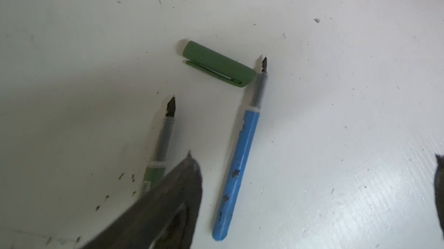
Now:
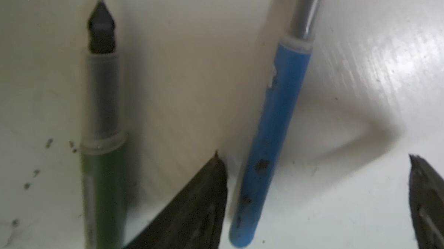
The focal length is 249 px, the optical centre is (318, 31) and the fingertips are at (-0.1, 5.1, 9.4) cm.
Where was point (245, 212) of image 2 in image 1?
[224, 207]
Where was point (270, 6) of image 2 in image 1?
[242, 97]
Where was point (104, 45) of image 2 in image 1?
[171, 113]
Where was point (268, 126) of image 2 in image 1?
[240, 149]
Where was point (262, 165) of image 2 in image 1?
[235, 173]
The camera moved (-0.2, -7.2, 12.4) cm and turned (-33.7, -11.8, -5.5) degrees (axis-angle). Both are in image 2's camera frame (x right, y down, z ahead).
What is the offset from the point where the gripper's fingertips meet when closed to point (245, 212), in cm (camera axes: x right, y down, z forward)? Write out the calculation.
Same point in image 1: (224, 207)
Lens distortion: small
Without the rotation = (224, 207) rotated by (33.7, 11.8, 5.5) degrees = (285, 29)
Parallax in y = 29 - 212 = -183 px
Pixels from centre = 29 - 31 = -2 px
Depth = (focal length × move down - pixels from centre × move ahead) / parallax = (249 × (-7.2) - (-2) × 12.4) / (-183) = (-1792.8 - (-24.8)) / (-183) = -1768 / (-183) = 9.7 cm
Right of the camera ≈ -2.9 cm
Down from the camera ≈ 6.6 cm
From the fingertips = (right, down, depth) - fingertips = (-2.9, 6.6, 9.7) - (-0.1, 5.1, 9.4) = (-2.8, 1.5, 0.3) cm
Would closing now pinch that exact spot? maybe
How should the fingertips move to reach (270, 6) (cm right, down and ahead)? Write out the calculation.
Same point in image 1: (242, 97)
Lens distortion: small, but non-square pixels can throw off triangulation
Depth by eye ≈ 8.6 cm
Right of the camera = (x - centre x) × depth / focal length = (270 - 318) × 8.6 / 249 = -1.7 cm
Down from the camera = (y - centre y) × depth / focal length = (6 - 31) × 8.6 / 249 = -0.9 cm
From the fingertips = (right, down, depth) - fingertips = (-1.7, -0.9, 8.6) - (-0.1, 5.1, 9.4) = (-1.6, -6.0, -0.8) cm
Would closing now pinch that exact spot? no
